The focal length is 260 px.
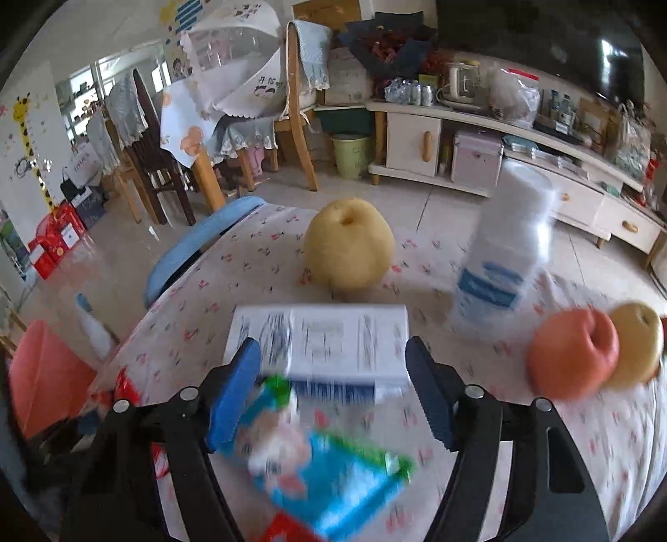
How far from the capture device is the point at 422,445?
135 mm

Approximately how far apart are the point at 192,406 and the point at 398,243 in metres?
0.248

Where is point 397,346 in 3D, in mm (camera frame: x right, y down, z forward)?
(39, 45, 157)

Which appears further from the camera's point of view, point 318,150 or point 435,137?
point 318,150

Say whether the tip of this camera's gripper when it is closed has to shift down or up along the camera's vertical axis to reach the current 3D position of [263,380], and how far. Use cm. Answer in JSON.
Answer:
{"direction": "down", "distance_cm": 3.1}

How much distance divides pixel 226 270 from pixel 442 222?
0.981 meters

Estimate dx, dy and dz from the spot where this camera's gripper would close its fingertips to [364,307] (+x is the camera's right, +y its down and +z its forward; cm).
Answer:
(1.9, -1.5, 4.6)

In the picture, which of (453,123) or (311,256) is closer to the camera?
(311,256)

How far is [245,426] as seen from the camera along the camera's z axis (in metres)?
0.132

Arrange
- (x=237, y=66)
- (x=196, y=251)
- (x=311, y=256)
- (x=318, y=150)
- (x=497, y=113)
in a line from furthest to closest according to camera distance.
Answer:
(x=318, y=150)
(x=237, y=66)
(x=497, y=113)
(x=196, y=251)
(x=311, y=256)

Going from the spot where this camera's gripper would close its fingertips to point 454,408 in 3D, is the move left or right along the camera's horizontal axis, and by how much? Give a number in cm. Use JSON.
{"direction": "right", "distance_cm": 3.6}

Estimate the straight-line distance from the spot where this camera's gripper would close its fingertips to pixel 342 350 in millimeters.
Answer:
32

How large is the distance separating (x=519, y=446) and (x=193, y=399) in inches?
4.15

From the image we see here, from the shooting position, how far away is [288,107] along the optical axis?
97.5 cm

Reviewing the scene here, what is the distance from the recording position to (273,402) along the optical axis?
0.137 m

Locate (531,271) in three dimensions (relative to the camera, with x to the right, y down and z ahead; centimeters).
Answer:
(11.2, -0.3, 11.6)

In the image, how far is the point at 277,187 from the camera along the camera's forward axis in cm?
140.0

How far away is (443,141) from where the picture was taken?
3.179 ft

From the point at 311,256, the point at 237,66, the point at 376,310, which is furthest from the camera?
the point at 237,66

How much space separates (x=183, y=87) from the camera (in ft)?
2.446

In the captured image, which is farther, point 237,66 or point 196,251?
point 237,66

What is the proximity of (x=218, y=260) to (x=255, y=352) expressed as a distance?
21.3 cm

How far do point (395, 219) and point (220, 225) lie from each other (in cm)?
86.5

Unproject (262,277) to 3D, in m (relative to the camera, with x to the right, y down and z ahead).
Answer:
(-0.076, 0.001, 0.259)

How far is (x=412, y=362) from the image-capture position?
102 mm

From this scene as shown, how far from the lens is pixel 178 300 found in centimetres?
24.7

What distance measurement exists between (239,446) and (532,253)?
20.5 centimetres
